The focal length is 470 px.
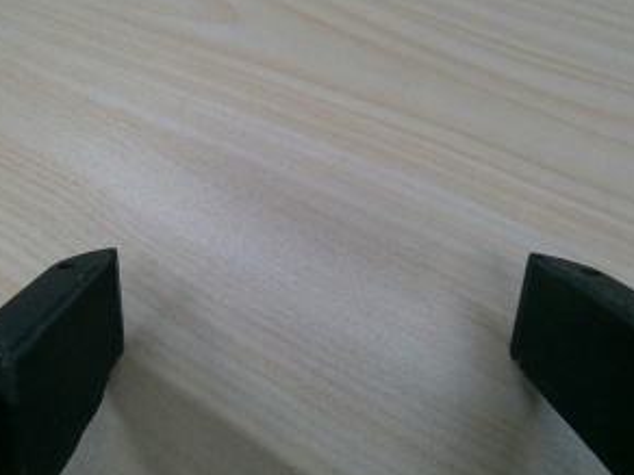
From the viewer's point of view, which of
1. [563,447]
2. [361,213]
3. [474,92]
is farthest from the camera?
[474,92]

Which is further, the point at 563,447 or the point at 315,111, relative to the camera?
the point at 315,111

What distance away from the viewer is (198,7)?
0.15m

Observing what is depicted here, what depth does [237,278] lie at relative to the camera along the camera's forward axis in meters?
0.11

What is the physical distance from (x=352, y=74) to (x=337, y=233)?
55mm

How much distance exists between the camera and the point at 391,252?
116 millimetres

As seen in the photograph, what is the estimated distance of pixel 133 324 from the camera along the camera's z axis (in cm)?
10.2

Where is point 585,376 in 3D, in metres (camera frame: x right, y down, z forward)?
(0.039, 0.020, 0.073)

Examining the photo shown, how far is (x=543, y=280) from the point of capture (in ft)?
0.27

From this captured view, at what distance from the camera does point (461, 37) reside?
0.507ft

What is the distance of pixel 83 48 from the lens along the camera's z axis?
0.14 meters

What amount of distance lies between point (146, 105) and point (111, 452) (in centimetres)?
9.2

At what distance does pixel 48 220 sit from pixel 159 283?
0.03 metres

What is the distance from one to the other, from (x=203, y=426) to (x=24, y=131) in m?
0.10

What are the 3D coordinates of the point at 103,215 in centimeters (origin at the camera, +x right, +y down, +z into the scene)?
(-5.4, -0.5, 11.4)

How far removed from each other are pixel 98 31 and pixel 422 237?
12.0 centimetres

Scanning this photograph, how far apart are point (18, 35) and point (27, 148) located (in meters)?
0.05

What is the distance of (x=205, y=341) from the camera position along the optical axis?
10.2cm

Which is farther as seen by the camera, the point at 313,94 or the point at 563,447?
the point at 313,94

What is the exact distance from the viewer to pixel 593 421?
0.07 meters

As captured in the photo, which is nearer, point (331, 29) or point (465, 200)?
point (465, 200)

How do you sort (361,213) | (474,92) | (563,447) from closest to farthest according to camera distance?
(563,447) → (361,213) → (474,92)

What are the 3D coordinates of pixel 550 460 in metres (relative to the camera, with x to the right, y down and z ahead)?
(0.046, 0.044, 0.097)
